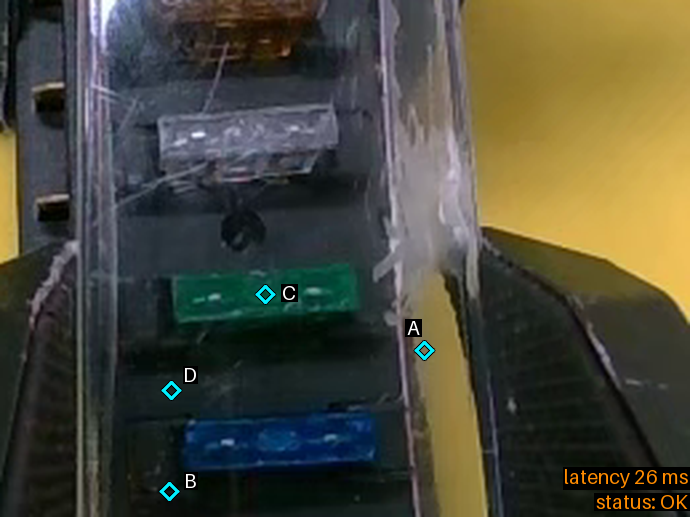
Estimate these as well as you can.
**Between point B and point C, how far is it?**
2 cm.

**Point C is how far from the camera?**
10 cm.

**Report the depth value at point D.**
10 cm.

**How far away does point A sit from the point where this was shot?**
11 cm.

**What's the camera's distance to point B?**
10 cm.

